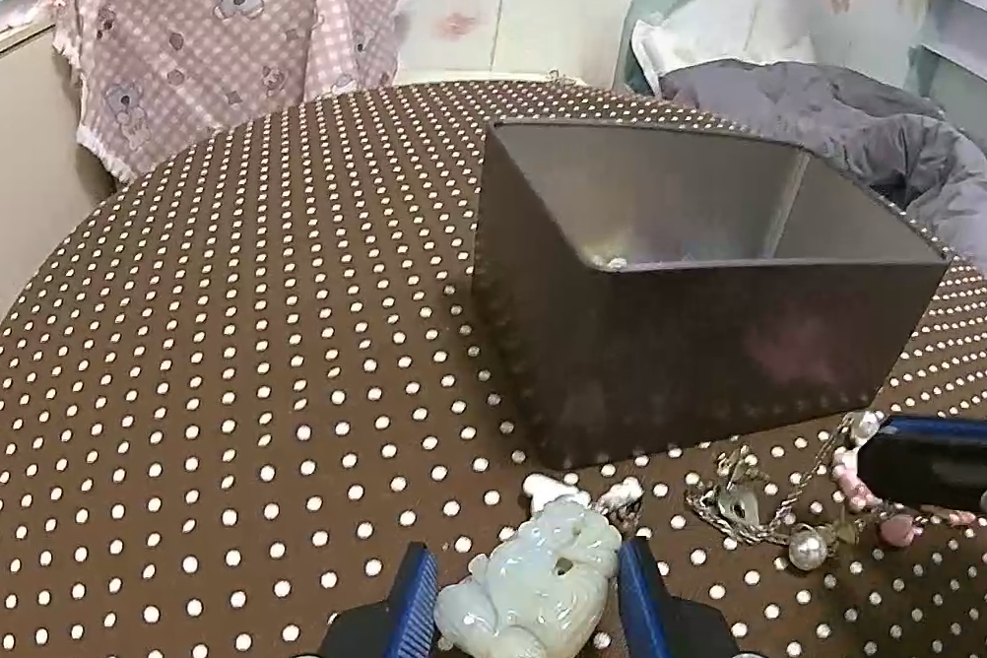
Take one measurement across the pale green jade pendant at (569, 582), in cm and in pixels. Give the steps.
Physical span ≈ 2.5 cm
Endpoints: (508, 535), (604, 609)
Span in the image = √((604 - 508)² + (609 - 535)²) = 121 px
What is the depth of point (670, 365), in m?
0.15
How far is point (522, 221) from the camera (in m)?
0.16
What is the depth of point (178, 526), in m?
0.14
